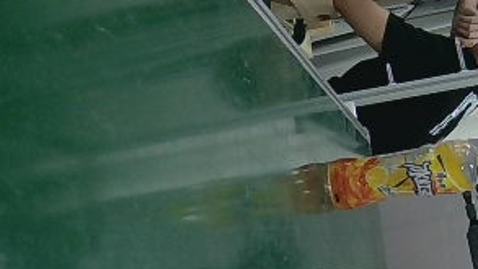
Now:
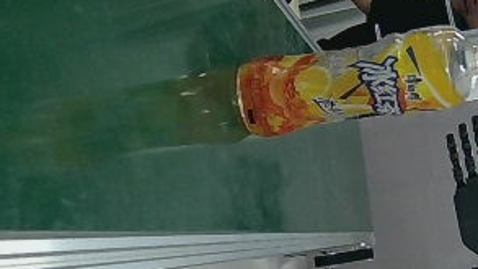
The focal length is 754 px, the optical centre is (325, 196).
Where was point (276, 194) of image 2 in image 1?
[295, 239]
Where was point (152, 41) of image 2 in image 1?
[182, 104]
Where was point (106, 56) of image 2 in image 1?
[143, 123]
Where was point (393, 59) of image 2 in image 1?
moved
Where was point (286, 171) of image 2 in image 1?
[303, 216]
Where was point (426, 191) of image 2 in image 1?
[439, 227]
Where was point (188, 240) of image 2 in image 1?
out of view
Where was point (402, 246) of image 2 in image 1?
out of view
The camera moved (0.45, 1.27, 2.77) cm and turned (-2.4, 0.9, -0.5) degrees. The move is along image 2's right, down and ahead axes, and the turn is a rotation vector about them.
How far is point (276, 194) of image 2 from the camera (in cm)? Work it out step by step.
In image 1: (295, 239)
Lens distortion: small
Corrected for the turn = (295, 239) rotated by (2.4, -0.9, 0.5) degrees = (283, 207)
Disparity in y = 207 - 194 = 13 px
Pixels from centre = 207 - 196 = 11 px
Depth = (focal length * move down - pixels from centre * move ahead) / disparity = (754 * 1.27 - 11 * 2.77) / 13 = (957.58 - 30.47) / 13 = 927.11 / 13 = 71.3 cm
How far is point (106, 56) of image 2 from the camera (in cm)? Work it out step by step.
In image 1: (143, 123)
Lens distortion: small
Corrected for the turn = (143, 123) rotated by (2.4, -0.9, 0.5) degrees = (130, 89)
Disparity in y = 89 - 56 = 33 px
Pixels from centre = 89 - 196 = -107 px
Depth = (focal length * move down - pixels from centre * move ahead) / disparity = (754 * 1.27 - (-107) * 2.77) / 33 = (957.58 - (-296.39)) / 33 = 1253.97 / 33 = 38.0 cm
